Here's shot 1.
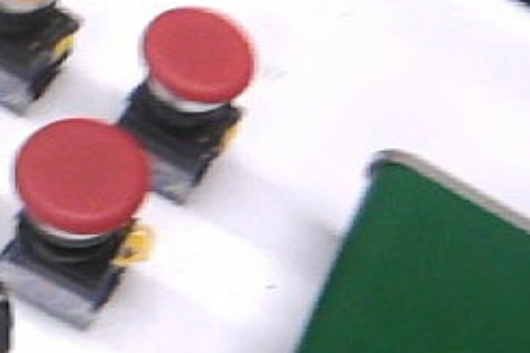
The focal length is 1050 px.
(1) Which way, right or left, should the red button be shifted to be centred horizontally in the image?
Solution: Right
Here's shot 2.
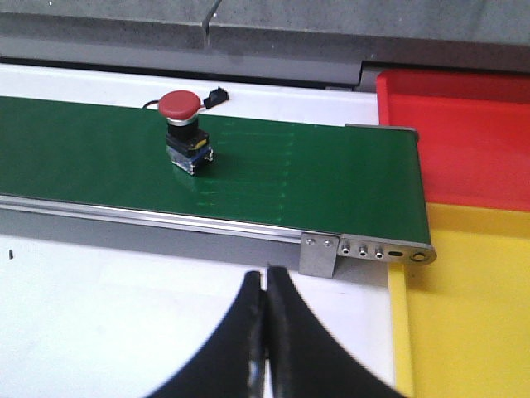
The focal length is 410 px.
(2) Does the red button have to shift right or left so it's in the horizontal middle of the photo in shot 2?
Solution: Right
